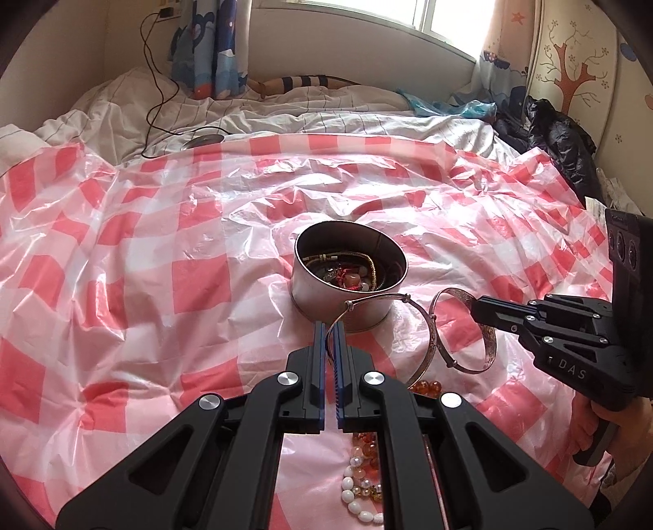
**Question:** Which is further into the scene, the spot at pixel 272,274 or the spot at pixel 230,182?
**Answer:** the spot at pixel 230,182

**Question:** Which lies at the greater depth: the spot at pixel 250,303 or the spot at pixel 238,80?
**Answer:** the spot at pixel 238,80

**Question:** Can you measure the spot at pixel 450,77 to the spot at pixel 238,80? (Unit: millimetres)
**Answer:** about 1032 millimeters

